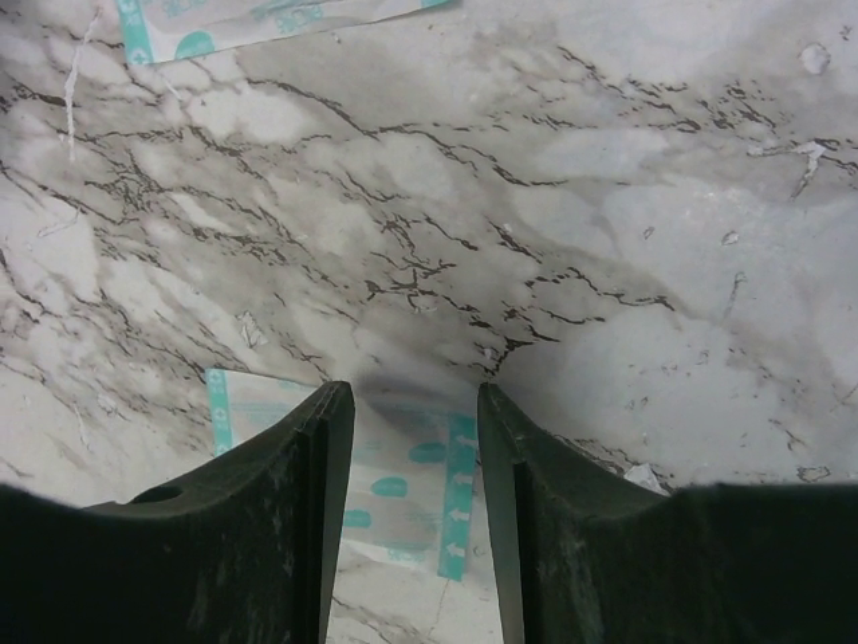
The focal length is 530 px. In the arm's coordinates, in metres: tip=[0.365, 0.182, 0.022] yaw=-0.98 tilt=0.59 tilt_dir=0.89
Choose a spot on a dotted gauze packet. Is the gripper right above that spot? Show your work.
Dotted gauze packet: at (406, 517)
Spot straight below the gripper: (418, 384)
Offset right in the image ≈ -0.005 m
Offset up in the image ≈ -0.049 m
Image right, in the arm's axes = (cos(yaw), sin(yaw)) = (cos(-0.98), sin(-0.98)) = (0.557, -0.830)
Image up, in the arm's axes = (-sin(yaw), cos(yaw)) = (0.830, 0.557)
Move = offset right · image right + offset up · image up = -0.005 · (0.557, -0.830) + (-0.049) · (0.830, 0.557) = (-0.043, -0.023) m
Goal = tip + move = (0.365, 0.182) + (-0.043, -0.023) = (0.322, 0.159) m
Length of the move = √((-0.043)² + (-0.023)²) = 0.049 m
Lined up (within 0.02 m)? 0.049 ≥ 0.02, so no
